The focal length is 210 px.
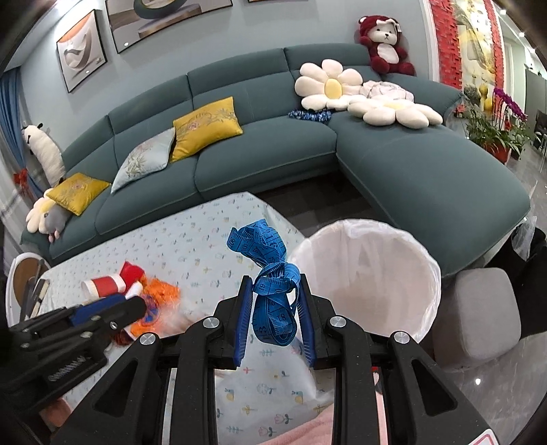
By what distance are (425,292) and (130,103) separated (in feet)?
6.14

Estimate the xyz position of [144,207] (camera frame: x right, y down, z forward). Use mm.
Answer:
(-645, -113, 904)

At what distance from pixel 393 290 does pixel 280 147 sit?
0.76m

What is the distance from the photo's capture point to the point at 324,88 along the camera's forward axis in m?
1.16

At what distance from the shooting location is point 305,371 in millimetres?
243

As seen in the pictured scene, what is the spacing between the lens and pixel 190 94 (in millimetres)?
1183

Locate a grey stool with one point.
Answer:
(479,315)

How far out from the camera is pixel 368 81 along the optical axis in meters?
1.17

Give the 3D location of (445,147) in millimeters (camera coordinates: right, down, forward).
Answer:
(678, -332, 591)

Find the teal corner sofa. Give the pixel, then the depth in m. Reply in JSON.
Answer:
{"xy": [267, 151], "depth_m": 0.906}

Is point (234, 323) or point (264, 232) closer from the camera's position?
point (234, 323)

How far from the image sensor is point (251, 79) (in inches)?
46.68

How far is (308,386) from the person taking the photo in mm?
225

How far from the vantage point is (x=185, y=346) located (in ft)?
0.21

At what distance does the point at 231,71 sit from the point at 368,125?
99.9 centimetres

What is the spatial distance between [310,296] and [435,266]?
0.30 meters

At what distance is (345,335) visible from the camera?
0.07 metres

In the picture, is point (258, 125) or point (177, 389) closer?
point (177, 389)

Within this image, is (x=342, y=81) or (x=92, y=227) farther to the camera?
(x=342, y=81)

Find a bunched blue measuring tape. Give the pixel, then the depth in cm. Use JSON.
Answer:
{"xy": [270, 277], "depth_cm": 11.4}
